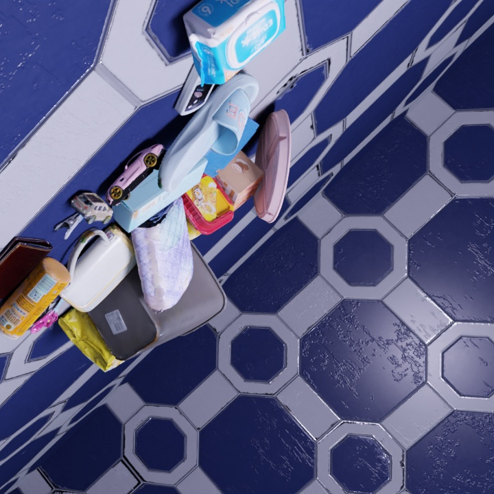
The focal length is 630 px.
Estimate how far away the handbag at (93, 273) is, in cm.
112.7
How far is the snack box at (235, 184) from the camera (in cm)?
128.7
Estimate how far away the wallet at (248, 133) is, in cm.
115.8
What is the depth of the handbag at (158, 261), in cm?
117.1
